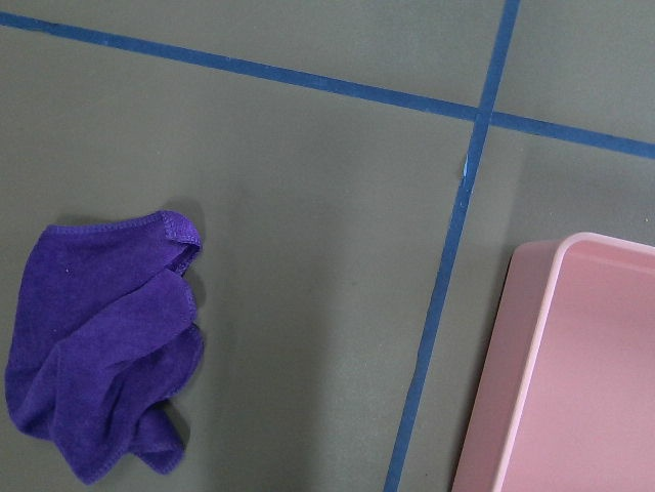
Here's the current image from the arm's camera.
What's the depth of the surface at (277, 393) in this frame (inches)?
Approx. 14 in
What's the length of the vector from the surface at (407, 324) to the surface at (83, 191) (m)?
Approx. 0.27 m
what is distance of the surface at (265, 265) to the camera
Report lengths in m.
Approx. 0.36 m
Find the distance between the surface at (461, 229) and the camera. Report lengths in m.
Approx. 0.34 m
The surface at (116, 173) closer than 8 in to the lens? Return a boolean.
False
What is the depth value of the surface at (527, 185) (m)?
Approx. 0.33 m
